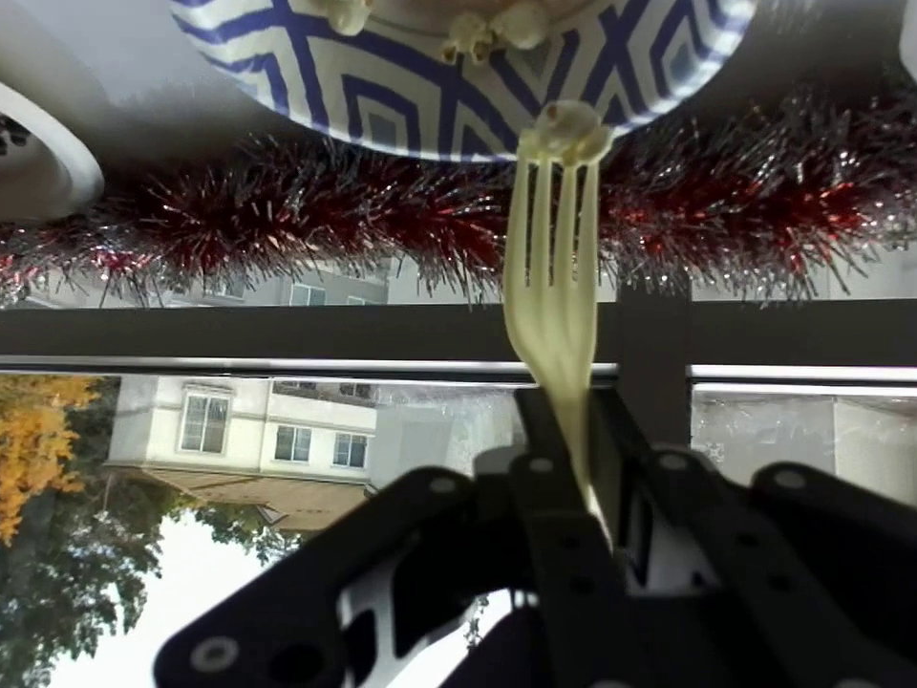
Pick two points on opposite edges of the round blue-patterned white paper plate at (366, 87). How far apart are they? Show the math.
Real span: about 13.5 cm
Edge pixels: (236, 80), (707, 80)
Apparent span = 707 - 236 = 471 px
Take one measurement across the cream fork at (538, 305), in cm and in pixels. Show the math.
Real span: about 2.3 cm
Edge pixels: (503, 304), (595, 307)
Apparent span = sqrt((595 - 503)^2 + (307 - 304)^2) = 92 px
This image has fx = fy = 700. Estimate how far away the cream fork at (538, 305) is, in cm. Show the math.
Distance from the camera = focal length * real span / apparent span = 700 * 2.3 / 92 = 17.5 cm
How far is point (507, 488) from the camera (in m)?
0.126
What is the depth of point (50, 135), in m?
0.296
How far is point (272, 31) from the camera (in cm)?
20.7
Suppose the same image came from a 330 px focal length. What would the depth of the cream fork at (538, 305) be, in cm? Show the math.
Distance from the camera = focal length * real span / apparent span = 330 * 2.3 / 92 = 8.2 cm
